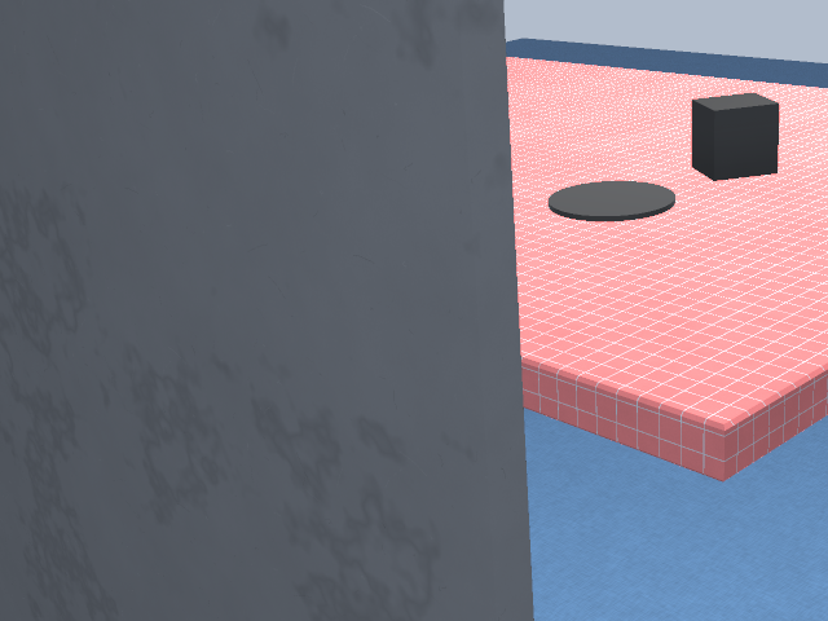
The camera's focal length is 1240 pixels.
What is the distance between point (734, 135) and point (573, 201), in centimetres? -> 14 cm.
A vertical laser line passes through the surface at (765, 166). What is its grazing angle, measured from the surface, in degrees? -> 0 degrees.
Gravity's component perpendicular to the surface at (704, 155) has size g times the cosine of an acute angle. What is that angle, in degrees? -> 90 degrees.
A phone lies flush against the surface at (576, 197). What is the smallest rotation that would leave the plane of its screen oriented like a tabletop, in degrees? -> 0 degrees.
